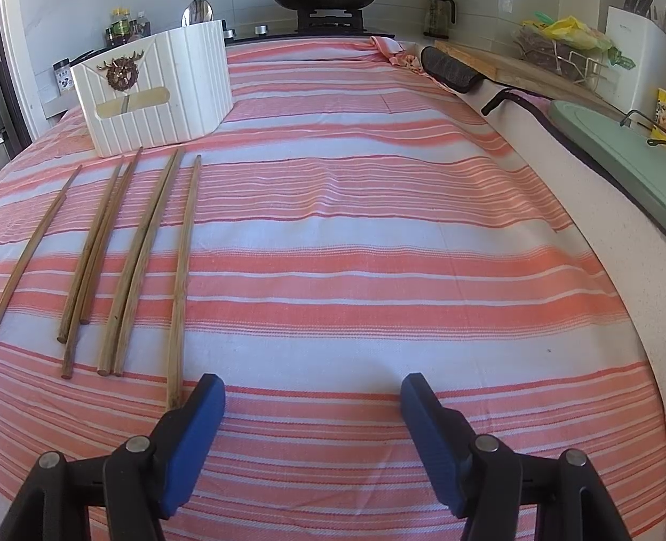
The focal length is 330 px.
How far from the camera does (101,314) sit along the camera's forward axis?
0.14m

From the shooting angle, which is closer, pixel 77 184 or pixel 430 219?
pixel 430 219

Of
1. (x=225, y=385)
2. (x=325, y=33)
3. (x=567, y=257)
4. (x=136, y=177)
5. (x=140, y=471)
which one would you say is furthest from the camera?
(x=325, y=33)

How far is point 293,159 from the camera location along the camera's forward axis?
256 mm

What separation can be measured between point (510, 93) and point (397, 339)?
10.39 inches

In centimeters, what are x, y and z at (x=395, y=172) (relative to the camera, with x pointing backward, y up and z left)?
(-23.7, 7.4, -4.8)

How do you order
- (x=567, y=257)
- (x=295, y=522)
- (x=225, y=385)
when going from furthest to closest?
1. (x=567, y=257)
2. (x=225, y=385)
3. (x=295, y=522)

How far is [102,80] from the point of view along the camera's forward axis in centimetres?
23.4

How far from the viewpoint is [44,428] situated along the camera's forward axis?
0.09 m

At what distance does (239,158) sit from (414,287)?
0.19m

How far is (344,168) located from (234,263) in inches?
4.69

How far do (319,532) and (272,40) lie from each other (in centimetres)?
86.5

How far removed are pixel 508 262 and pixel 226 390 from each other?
0.16m

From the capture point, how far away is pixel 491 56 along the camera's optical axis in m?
0.38

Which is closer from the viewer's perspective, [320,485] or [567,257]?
[320,485]

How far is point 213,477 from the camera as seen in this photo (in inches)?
3.69

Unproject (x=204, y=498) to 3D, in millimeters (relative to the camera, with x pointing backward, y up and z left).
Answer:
(-87, -79, 44)

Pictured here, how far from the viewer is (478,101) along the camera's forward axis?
32.6 cm

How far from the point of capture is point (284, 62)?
584 millimetres

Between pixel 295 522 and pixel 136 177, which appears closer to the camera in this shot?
pixel 295 522

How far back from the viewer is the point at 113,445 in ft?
0.32

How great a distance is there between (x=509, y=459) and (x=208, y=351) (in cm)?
12.2

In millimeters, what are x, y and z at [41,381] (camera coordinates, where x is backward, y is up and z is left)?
(-111, -55, 149)
